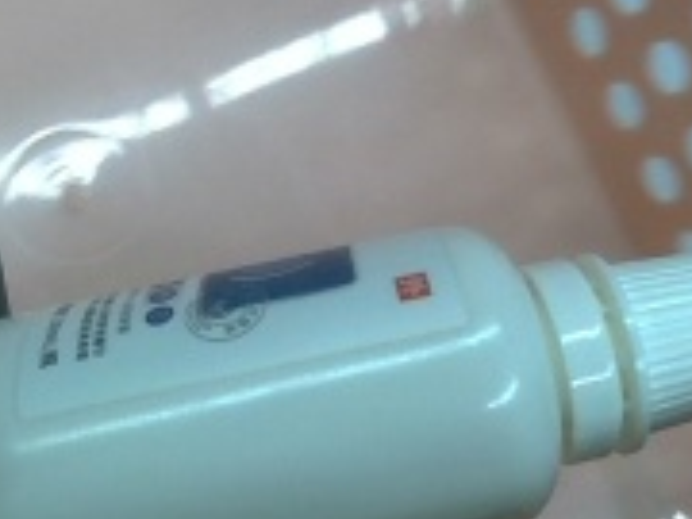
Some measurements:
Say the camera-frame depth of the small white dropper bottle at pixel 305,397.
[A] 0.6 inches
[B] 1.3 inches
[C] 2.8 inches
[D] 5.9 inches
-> C
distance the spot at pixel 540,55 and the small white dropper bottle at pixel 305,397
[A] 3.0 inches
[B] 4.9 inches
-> B
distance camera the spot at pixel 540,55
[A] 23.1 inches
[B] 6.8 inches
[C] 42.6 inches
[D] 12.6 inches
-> B
